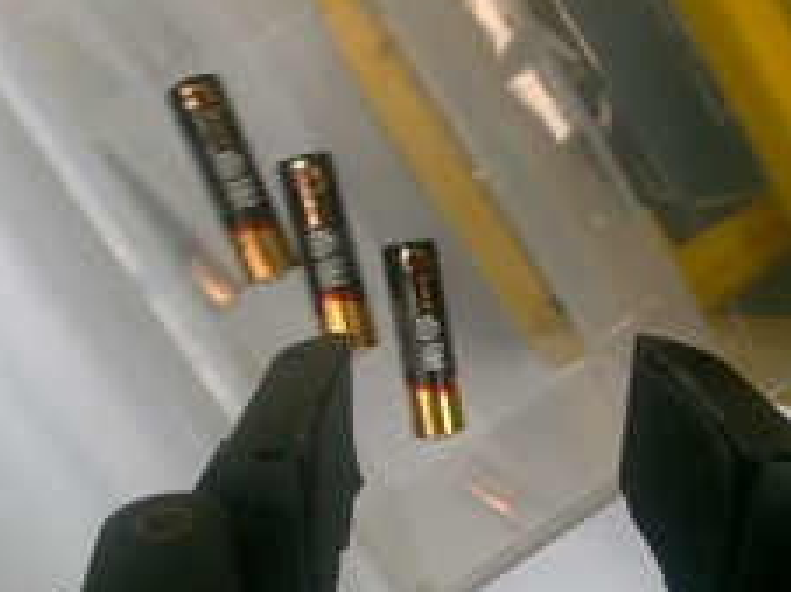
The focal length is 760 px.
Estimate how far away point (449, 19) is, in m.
0.19
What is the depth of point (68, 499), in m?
0.30
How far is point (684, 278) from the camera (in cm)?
20.7
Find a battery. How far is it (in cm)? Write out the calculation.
Pixel: (201, 103)
Opposite edges: (189, 77), (275, 277)
Span in pixels = √((275 − 189)² + (277 − 77)²) = 218 px
Real span ≈ 5.0 cm
Depth = focal length × real span ÷ span in pixels = 760 × 5.0 ÷ 218 = 17.4 cm
